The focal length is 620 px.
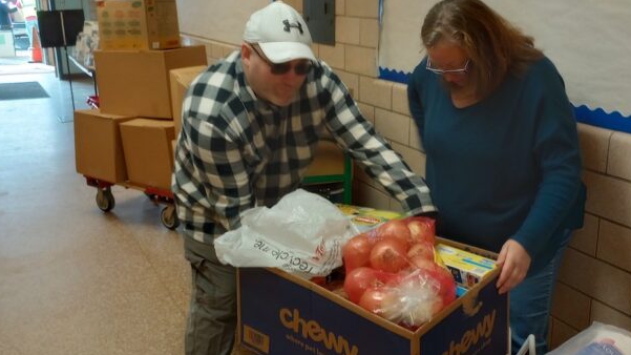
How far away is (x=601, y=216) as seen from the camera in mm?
1719

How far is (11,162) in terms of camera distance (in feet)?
17.3

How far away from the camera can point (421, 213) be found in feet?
5.45

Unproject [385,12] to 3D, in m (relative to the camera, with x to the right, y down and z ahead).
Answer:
(0.29, -0.68, 2.54)

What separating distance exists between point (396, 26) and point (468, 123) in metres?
1.04

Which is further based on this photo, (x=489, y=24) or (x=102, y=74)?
(x=102, y=74)

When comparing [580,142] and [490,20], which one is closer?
[490,20]

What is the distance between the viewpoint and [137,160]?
3.82 meters

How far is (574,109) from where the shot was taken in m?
1.75

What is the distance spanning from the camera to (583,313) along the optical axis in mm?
1859

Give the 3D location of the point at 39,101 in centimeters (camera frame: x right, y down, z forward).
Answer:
(-352, -97, 812)

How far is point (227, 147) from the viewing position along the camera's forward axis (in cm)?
160

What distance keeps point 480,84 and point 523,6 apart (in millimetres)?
515

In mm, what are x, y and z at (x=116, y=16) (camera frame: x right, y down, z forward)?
(-1260, -1020, 4002)

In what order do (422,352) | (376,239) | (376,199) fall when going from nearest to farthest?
(422,352)
(376,239)
(376,199)

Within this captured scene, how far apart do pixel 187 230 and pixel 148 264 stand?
1.55 m

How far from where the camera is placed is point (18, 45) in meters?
13.3

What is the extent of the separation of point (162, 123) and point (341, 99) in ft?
7.05

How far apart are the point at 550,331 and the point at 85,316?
196cm

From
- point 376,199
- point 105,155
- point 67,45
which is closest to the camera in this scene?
point 376,199

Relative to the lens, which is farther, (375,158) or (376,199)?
(376,199)

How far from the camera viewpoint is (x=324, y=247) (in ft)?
4.39

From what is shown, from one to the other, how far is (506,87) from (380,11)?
3.96 feet
